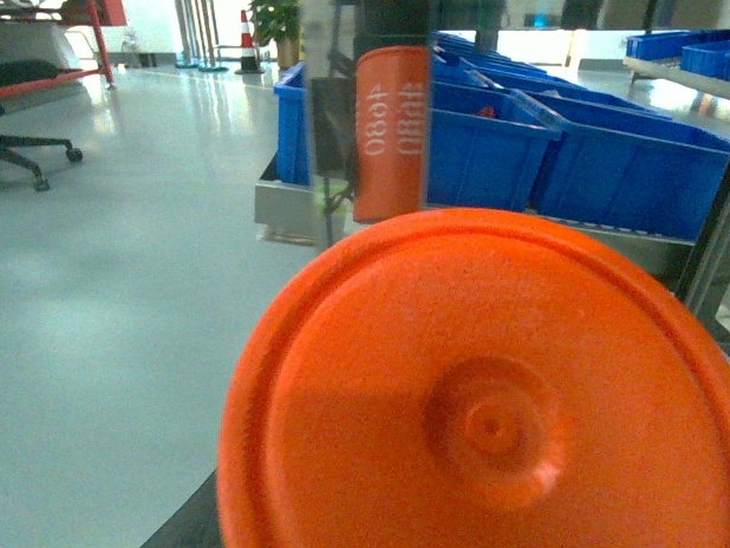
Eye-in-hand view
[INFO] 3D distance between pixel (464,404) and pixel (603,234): 852 mm
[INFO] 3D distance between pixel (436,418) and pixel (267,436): 30 mm
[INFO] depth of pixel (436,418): 84 mm
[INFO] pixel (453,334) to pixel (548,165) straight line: 841 mm
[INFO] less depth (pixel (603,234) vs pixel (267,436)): Pixel (267,436)
